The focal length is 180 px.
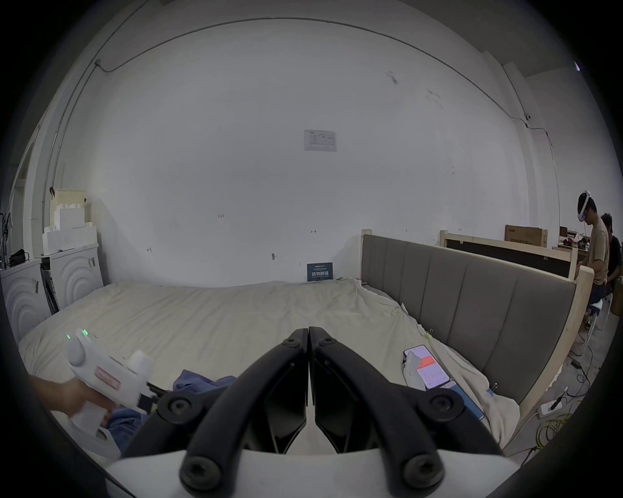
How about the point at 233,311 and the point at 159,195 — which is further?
the point at 159,195

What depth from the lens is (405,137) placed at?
1216 mm

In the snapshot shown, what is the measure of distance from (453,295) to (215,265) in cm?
128.9

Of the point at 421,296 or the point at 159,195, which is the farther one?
the point at 159,195

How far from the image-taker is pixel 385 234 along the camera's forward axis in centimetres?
130.8

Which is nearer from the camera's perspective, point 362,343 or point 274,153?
point 362,343

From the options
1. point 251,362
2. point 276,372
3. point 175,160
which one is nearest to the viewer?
point 276,372

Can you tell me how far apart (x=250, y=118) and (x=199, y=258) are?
1.04m

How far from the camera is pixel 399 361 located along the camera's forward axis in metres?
0.43

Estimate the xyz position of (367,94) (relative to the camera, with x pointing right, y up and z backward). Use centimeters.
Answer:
(45.4, 126.5, -111.3)

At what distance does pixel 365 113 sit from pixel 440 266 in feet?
4.20

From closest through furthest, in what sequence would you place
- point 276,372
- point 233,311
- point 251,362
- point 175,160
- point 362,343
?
1. point 276,372
2. point 251,362
3. point 362,343
4. point 233,311
5. point 175,160

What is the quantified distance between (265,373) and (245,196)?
1202 millimetres

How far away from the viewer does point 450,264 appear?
1.511 feet

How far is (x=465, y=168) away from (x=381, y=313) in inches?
71.73

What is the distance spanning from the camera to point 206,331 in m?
0.58

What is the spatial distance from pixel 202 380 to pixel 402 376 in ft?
1.74

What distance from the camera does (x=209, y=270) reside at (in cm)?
114.0

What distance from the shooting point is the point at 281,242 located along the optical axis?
1.20 m

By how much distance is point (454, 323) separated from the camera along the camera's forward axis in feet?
1.34

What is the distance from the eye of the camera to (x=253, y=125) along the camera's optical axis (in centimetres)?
104.5

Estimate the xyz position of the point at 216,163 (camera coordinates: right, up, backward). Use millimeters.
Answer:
(-641, 579, -1049)

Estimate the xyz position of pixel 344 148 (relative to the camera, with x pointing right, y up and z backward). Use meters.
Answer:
(0.233, 0.719, -1.167)
